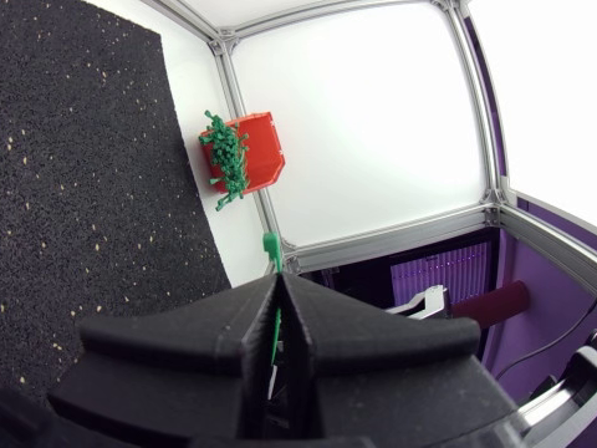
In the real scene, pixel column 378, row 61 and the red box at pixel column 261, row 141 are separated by 42.4 cm, point to point.
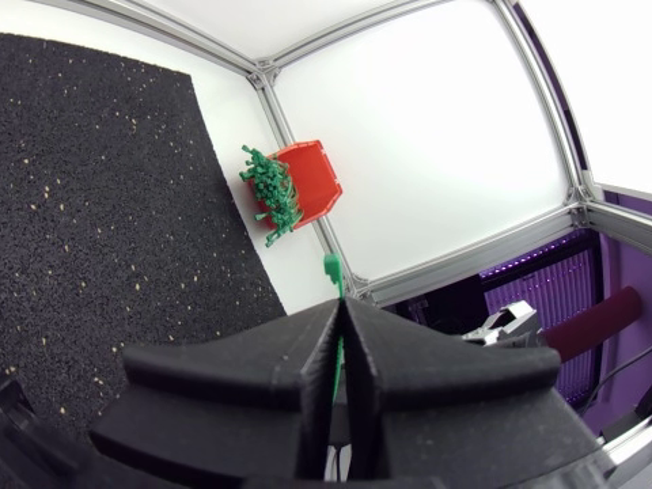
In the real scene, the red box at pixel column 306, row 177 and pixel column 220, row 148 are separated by 24.4 cm, point to point.
